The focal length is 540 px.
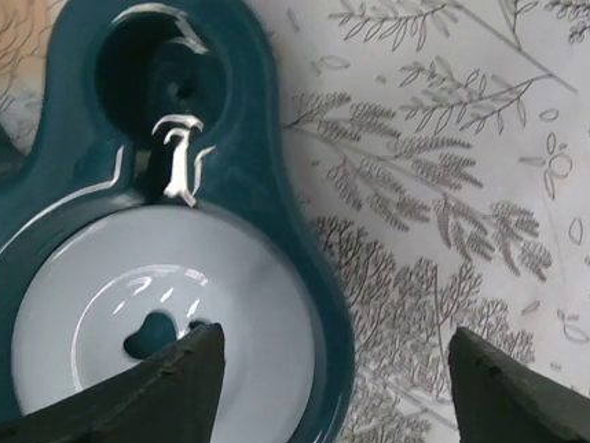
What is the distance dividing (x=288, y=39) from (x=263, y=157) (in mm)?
53

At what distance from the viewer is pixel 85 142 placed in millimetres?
145

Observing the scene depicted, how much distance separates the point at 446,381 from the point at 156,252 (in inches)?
4.38

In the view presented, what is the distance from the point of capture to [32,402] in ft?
0.537

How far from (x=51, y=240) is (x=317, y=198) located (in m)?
0.081

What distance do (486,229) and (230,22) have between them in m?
0.107

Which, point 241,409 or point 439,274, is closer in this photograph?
point 241,409

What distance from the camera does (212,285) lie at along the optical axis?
0.165 meters

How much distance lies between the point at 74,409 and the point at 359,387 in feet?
0.398

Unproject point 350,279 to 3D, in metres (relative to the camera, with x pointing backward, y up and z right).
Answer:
(-0.185, -0.020, 0.019)

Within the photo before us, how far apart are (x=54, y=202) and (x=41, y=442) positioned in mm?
93

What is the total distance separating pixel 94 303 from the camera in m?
0.168

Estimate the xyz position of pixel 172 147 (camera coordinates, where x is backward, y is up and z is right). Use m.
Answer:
(-0.150, 0.019, -0.033)

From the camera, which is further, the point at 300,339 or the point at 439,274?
the point at 439,274

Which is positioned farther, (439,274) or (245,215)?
(439,274)

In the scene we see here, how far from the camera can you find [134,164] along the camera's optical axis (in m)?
0.149

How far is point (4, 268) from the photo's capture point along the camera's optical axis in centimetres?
15.5

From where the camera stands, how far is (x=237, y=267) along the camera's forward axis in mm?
161

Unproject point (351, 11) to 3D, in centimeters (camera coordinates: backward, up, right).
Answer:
(-17.6, 6.7, 1.8)

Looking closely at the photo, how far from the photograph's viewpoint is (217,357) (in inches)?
5.59

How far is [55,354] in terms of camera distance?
166 millimetres
